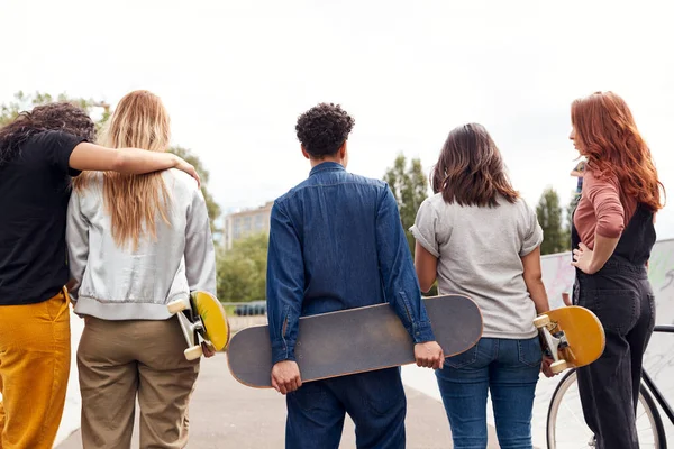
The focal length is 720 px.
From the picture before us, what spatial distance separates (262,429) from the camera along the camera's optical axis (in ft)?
20.8

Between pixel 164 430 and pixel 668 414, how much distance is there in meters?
2.56

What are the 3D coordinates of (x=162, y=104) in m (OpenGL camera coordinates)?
(-0.78, 0.53, -3.24)

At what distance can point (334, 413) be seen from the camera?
288cm

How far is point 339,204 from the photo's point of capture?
288 centimetres

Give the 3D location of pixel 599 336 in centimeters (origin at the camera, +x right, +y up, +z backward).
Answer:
(110, -47, -303)

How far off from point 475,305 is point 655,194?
43.8 inches

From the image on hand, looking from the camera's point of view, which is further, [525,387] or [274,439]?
[274,439]

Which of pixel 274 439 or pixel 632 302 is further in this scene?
pixel 274 439

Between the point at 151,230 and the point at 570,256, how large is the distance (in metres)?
4.08

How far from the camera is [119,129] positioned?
3.14m

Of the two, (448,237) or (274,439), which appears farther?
(274,439)

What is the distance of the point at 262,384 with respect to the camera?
2797mm

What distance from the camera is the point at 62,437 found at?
5508 millimetres

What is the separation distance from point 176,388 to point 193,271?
1.65ft

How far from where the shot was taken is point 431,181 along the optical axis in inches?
134

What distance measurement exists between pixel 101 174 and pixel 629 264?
2.35 meters

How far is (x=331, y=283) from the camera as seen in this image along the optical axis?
2842mm

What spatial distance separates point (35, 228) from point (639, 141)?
2.66 m

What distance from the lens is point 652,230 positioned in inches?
132

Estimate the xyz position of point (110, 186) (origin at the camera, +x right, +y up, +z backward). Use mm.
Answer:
(-948, 158, -3033)
